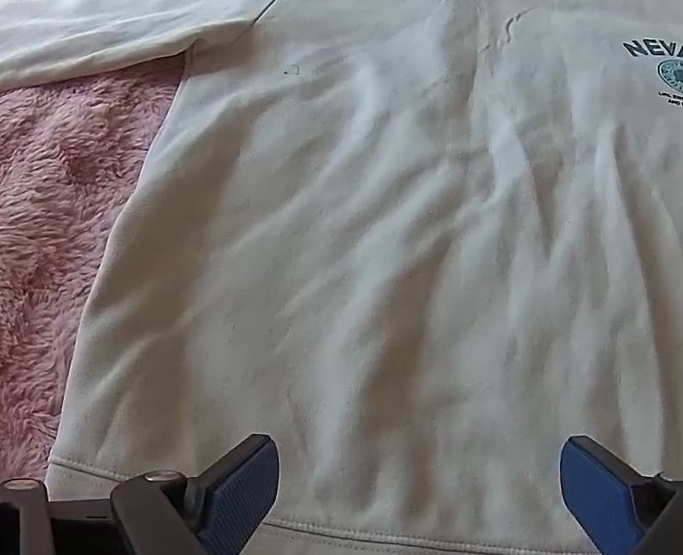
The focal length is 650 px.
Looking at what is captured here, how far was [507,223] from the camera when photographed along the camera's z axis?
1.103ft

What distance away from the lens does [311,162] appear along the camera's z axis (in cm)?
36.3

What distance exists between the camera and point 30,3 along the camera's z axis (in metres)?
0.476

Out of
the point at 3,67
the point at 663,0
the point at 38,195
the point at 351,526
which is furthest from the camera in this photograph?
the point at 663,0

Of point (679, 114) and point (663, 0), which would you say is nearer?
point (679, 114)

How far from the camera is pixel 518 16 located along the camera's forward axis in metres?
0.468

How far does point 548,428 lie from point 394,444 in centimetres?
7.2

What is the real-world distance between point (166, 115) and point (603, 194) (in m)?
0.275

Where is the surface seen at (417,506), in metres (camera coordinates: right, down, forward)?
(0.031, 0.097, 0.262)

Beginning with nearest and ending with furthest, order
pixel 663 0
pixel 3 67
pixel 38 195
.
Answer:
1. pixel 38 195
2. pixel 3 67
3. pixel 663 0

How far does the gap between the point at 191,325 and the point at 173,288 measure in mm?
22

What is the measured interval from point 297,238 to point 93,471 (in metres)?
0.155

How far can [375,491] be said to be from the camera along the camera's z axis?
0.873ft

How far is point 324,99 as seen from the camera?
39.4cm

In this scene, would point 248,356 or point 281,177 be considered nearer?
point 248,356

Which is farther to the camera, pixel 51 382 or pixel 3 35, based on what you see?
pixel 3 35

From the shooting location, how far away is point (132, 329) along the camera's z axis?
30.1 cm

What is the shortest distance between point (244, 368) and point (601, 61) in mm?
344

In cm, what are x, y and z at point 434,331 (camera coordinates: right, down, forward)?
(4.5, 2.6, 31.1)

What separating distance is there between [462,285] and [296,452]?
4.64 inches

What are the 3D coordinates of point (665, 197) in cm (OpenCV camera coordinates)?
(19.7, -5.0, 36.1)

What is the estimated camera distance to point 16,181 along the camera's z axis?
360mm

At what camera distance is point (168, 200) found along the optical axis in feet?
1.121
